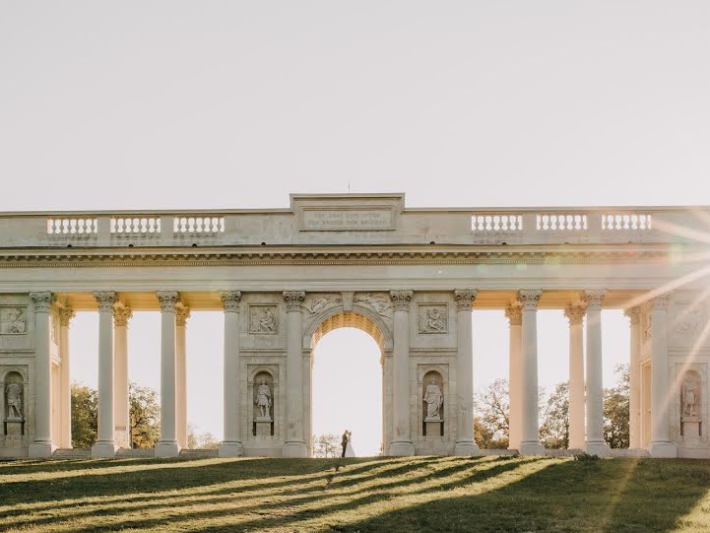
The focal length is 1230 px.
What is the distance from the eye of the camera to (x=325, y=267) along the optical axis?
222ft

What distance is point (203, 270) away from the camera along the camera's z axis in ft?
221

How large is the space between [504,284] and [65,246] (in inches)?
947

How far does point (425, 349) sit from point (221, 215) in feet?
44.4

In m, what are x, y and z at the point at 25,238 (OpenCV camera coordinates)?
(-18.22, -1.52, 67.99)

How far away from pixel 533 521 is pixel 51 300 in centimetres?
3517

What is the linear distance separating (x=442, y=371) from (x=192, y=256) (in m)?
15.1

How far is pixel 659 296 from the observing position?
220ft

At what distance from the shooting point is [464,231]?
68.1 meters

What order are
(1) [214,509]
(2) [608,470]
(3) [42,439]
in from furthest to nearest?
(3) [42,439] > (2) [608,470] > (1) [214,509]

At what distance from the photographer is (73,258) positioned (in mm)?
66811

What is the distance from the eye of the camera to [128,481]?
50020mm

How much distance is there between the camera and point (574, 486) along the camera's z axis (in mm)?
48488

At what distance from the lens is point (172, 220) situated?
68.1 meters

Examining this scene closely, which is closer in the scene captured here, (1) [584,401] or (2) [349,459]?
(2) [349,459]

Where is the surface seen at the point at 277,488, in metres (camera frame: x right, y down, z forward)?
(-3.00, 8.55, 47.58)

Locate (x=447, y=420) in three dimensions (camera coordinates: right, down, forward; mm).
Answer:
(5038, 8359, 67080)

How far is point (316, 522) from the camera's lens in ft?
131

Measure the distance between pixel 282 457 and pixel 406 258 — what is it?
12.9m

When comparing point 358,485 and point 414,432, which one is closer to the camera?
point 358,485

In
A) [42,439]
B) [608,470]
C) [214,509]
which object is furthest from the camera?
[42,439]

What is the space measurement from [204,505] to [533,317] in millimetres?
29170

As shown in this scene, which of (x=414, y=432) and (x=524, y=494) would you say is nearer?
(x=524, y=494)
